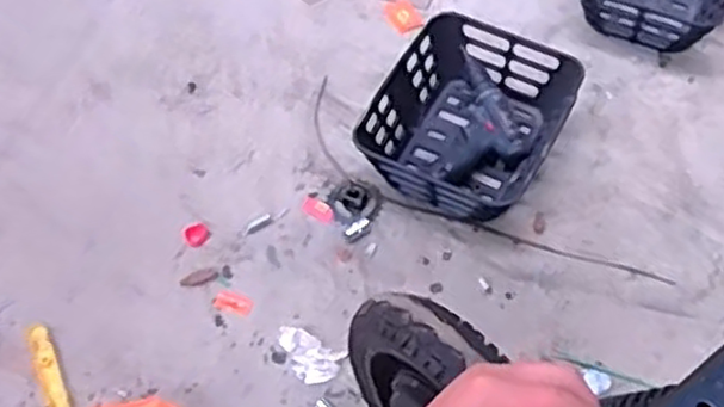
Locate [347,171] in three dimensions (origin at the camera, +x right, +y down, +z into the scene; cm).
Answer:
(-1.9, -5.0, 138.7)

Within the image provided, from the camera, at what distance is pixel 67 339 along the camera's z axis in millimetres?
1199

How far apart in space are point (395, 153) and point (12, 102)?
25.11 inches

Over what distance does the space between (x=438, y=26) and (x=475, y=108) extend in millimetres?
154

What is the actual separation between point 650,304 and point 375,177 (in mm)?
492

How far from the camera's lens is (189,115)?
4.754 feet

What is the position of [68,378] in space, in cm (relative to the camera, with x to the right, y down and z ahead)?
(-39.1, 24.0, 114.8)

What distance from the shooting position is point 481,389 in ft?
1.394

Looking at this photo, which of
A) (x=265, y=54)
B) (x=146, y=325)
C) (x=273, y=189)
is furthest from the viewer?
(x=265, y=54)

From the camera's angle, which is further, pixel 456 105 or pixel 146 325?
pixel 456 105

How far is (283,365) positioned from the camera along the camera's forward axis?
3.828 ft

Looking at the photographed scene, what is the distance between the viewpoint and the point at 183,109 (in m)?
1.452

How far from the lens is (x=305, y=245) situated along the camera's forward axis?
1292 mm

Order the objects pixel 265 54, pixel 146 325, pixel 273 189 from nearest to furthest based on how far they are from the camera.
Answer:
pixel 146 325
pixel 273 189
pixel 265 54

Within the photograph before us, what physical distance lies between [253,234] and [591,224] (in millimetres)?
537

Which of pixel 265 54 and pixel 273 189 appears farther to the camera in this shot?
pixel 265 54

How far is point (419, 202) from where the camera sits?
4.258ft

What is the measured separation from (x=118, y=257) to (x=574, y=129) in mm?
772

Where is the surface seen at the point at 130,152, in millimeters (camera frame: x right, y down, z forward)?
(-366, -78, 1389)

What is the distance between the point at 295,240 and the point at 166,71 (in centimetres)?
41.5

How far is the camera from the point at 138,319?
3.996ft

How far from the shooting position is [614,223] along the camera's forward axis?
4.298ft
